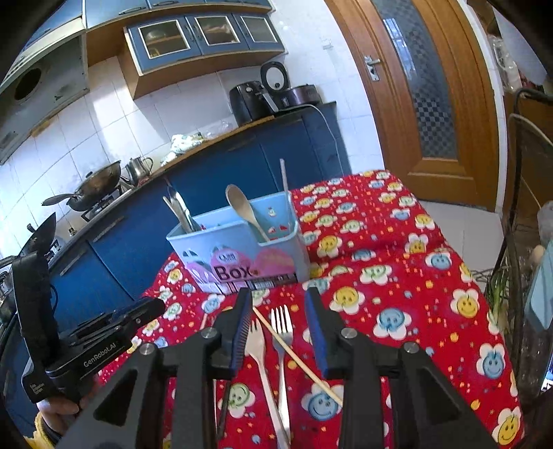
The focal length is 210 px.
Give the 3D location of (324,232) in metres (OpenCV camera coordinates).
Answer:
(0.078, -0.012, 0.348)

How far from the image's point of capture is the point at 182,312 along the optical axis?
1.022 ft

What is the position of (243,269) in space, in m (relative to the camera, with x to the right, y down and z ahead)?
(-0.046, 0.040, 0.282)

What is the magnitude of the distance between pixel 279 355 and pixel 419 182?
1.455 metres

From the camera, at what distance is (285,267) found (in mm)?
274

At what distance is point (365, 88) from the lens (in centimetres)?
101.4

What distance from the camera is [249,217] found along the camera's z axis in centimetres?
29.0

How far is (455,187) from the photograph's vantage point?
975 millimetres

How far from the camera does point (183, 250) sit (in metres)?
0.293

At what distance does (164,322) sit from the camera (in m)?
0.303

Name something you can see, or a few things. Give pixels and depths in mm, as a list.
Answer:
- caddy (238, 248): 264 mm

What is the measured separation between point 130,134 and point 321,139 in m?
1.185

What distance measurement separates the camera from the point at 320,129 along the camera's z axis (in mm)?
1223

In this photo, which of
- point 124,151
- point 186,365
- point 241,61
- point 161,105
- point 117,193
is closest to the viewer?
point 186,365

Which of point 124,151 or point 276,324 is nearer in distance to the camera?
point 276,324

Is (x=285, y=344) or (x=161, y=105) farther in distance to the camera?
(x=161, y=105)

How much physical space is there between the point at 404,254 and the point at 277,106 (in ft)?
3.964

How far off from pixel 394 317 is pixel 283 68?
174.8cm
